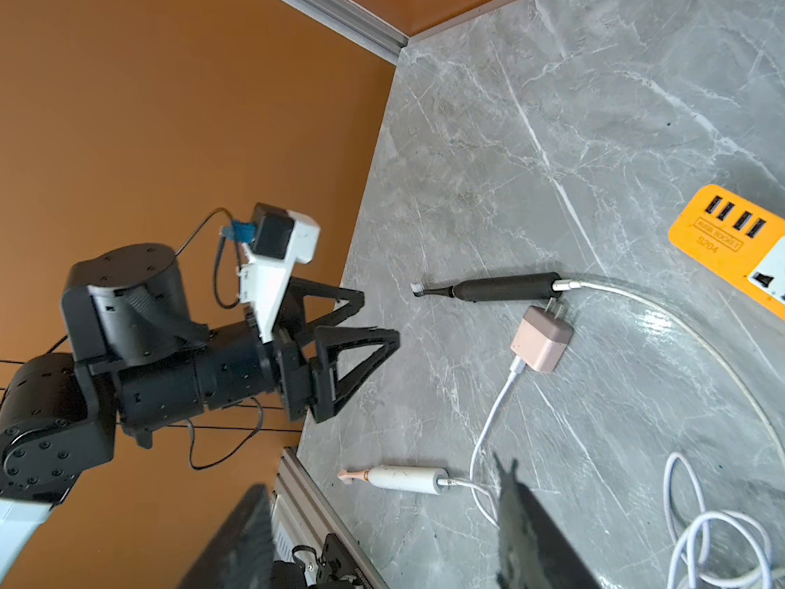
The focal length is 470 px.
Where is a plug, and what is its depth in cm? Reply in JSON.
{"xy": [542, 337], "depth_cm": 42.8}
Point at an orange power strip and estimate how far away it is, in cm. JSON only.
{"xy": [759, 250], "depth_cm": 30.4}
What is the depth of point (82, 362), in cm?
30.8
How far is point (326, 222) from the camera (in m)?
0.846
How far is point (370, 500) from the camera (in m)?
0.618
